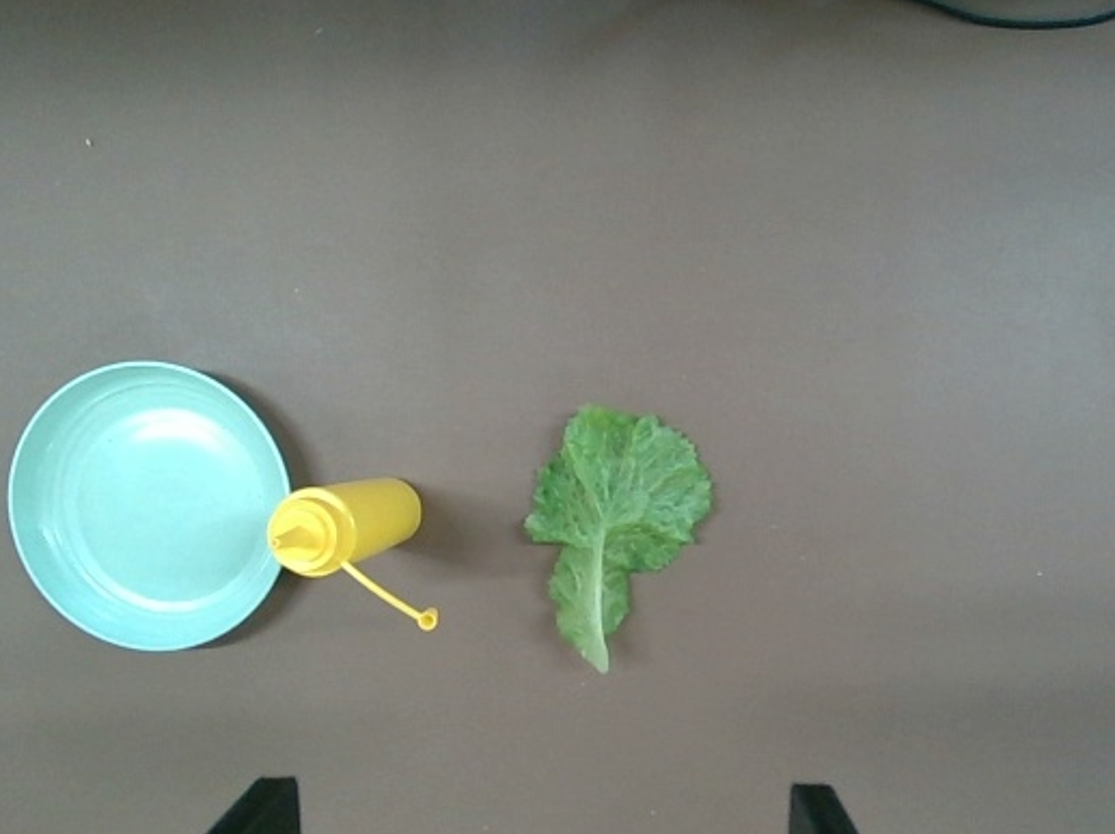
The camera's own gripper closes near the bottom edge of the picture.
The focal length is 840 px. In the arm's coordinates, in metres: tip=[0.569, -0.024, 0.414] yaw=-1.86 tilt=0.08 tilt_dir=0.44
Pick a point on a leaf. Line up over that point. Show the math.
Leaf: pixel (624, 496)
Going straight down, the gripper lands at: (617, 555)
Offset right in the picture ≈ 0.005 m
Offset up in the picture ≈ 0.040 m
Picture right, in the arm's axes = (cos(yaw), sin(yaw)) = (cos(-1.86), sin(-1.86)) = (-0.285, -0.958)
Picture up, in the arm's axes = (-sin(yaw), cos(yaw)) = (0.958, -0.285)
Move = offset right · picture right + offset up · picture up = 0.005 · (-0.285, -0.958) + 0.040 · (0.958, -0.285) = (0.037, -0.016) m
Goal = tip + move = (0.569, -0.024) + (0.037, -0.016) = (0.606, -0.040) m
Length of the move = √(0.037² + (-0.016)²) = 0.040 m
Already lined up (within 0.02 m)? 0.040 ≥ 0.02, so no
